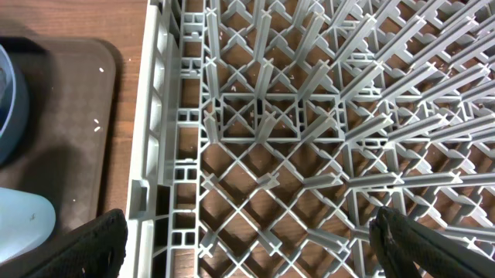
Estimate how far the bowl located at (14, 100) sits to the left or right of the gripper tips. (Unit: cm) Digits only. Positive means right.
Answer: -23.1
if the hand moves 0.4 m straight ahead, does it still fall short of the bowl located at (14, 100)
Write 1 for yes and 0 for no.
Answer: 0
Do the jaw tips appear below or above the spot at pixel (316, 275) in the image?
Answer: above
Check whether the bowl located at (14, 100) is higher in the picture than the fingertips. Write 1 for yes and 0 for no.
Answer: 1
